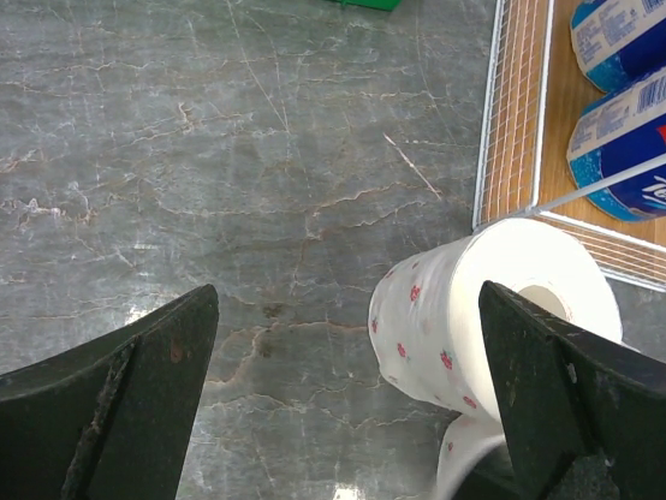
If the photo is trimmed a little at a time from the bottom, which of the barcode seen at (656, 91) or the back roll seen at (641, 7) gets cut off first?
=> the barcode
Which gripper side, left or right, should face the back roll seen at (641, 7) for a sideways push, as the camera sees it?
=> right
Gust hitting the back roll seen at (641, 7) on its centre-facing side: would it move right or left in the photo?
=> right
If I draw an arrow from the gripper to the barcode seen at (656, 91), does it point left or right?
=> right
If the robot must leave behind whichever item appears nearer the top of the photo, which of the barcode seen at (656, 91) or the back roll seen at (641, 7) does it take?
=> the barcode
Which half of the photo, left or right, would you crop off to keep the barcode seen at (656, 91)?
=> left
